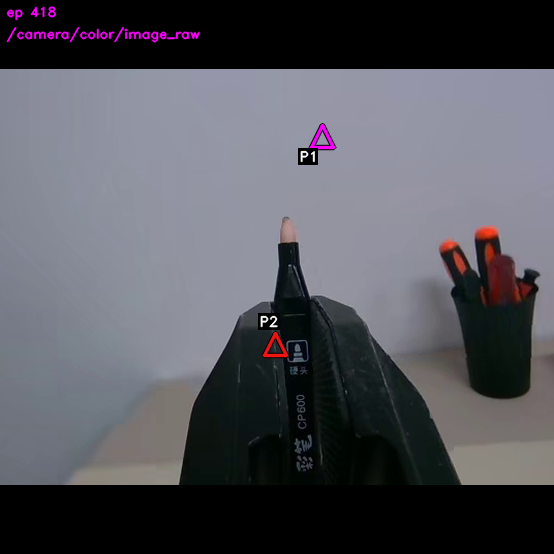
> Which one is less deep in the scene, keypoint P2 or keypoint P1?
keypoint P2
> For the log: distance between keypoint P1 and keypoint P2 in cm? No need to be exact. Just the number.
49
